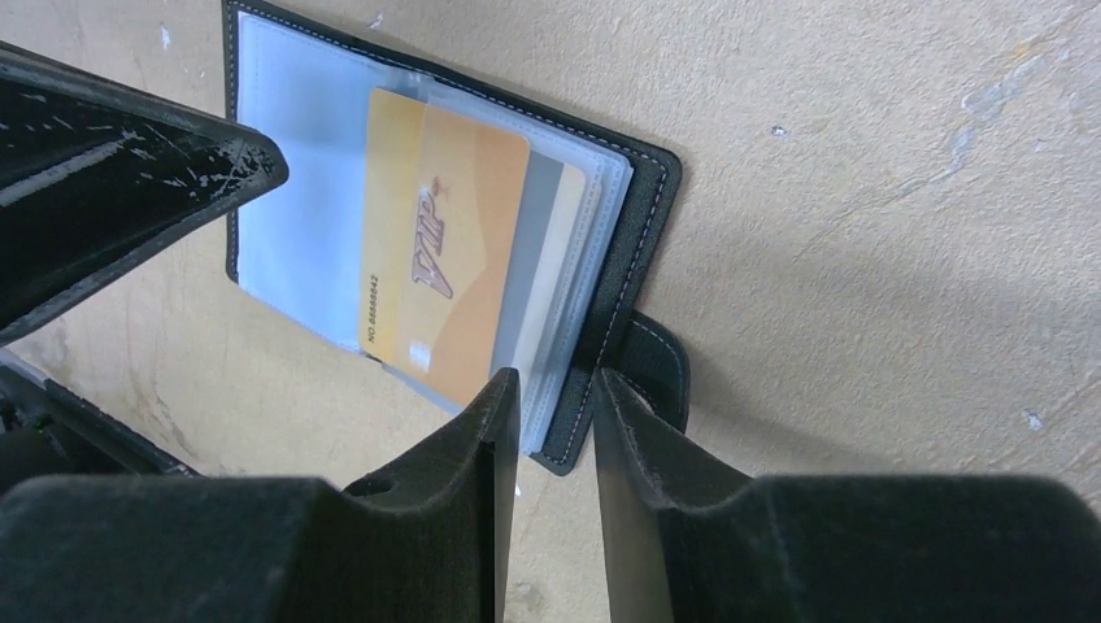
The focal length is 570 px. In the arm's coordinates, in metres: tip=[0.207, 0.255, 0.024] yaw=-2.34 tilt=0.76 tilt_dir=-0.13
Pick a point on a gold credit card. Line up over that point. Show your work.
Gold credit card: pixel (445, 161)
Going straight down, the gripper lands at: (574, 365)
Offset right in the image ≈ -0.037 m
Offset up in the image ≈ 0.054 m
Image right, in the arm's axes = (cos(yaw), sin(yaw)) = (cos(-2.34), sin(-2.34)) = (-0.696, -0.718)
Image up, in the arm's axes = (-sin(yaw), cos(yaw)) = (0.718, -0.696)
Move = offset right · image right + offset up · image up = -0.037 · (-0.696, -0.718) + 0.054 · (0.718, -0.696) = (0.065, -0.011) m
Goal = tip + move = (0.207, 0.255) + (0.065, -0.011) = (0.272, 0.244) m
Length of the move = √(0.065² + (-0.011)²) = 0.066 m
Lined up before the move (within 0.02 m)? 0.066 ≥ 0.02, so no
